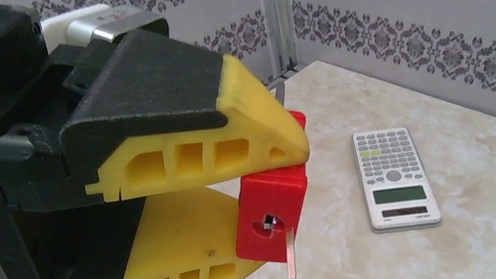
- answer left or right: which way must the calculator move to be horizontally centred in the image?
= left
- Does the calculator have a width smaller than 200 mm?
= Yes.
